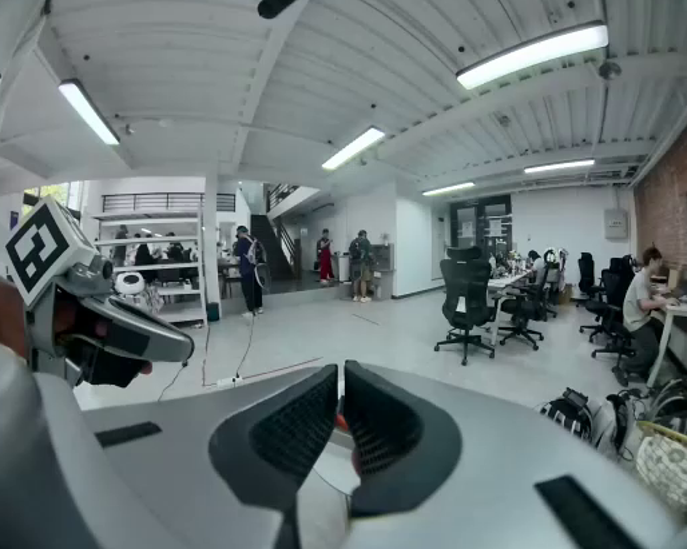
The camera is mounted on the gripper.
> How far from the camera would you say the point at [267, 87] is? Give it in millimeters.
1452 mm
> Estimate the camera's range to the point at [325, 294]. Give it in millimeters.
4273 mm
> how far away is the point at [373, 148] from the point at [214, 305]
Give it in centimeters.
349.0 cm
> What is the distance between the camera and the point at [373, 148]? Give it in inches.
106.9 in
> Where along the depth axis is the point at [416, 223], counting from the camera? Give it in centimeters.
432.5 cm
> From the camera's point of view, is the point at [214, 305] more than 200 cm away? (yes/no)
yes
